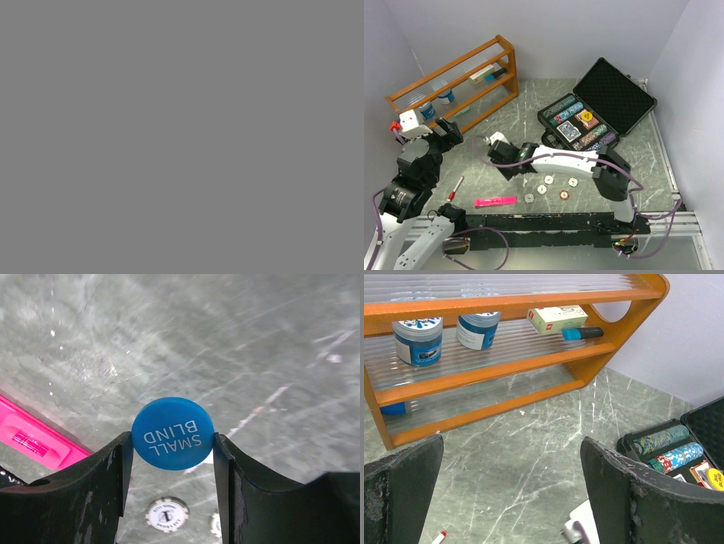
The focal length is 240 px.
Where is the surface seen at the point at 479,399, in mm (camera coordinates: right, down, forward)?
(-147, -22, 535)

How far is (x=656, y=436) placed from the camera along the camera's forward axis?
59.2cm

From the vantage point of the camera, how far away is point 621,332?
1.725 feet

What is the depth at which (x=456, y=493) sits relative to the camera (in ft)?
1.365

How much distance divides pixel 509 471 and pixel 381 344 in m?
0.314

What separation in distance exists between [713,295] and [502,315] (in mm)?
475

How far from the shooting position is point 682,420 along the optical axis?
2.212 feet

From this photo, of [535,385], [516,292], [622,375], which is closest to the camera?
[516,292]

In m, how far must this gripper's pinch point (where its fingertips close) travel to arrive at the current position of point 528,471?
0.360

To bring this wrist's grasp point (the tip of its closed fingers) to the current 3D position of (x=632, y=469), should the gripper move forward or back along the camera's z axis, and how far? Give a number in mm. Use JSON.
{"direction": "back", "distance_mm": 53}

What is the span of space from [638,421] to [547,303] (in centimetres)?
49.1

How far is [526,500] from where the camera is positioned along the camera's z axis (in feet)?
1.504

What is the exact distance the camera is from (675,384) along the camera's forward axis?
2.567 ft

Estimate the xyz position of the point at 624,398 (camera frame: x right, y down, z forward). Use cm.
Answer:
(22.8, -3.0, 71.9)

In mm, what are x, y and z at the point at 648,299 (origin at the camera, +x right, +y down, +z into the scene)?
(189, -199, 461)

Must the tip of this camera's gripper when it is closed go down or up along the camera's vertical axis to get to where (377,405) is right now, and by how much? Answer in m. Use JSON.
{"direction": "up", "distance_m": 0.023}

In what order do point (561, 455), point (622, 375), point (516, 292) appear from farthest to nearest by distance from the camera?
point (622, 375), point (561, 455), point (516, 292)

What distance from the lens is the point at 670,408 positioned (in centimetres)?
77.6

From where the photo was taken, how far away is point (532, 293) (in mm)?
331

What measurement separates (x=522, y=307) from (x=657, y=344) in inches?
20.72

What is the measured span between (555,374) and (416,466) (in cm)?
57.9

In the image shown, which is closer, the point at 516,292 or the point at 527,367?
the point at 516,292

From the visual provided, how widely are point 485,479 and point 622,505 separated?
396mm

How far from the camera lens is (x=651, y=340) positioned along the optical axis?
68.6 cm

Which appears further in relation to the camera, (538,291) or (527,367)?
(527,367)

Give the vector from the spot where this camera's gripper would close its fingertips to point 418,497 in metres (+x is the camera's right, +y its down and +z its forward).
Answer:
(-0.038, 0.023, -0.040)

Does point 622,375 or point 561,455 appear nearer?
point 561,455
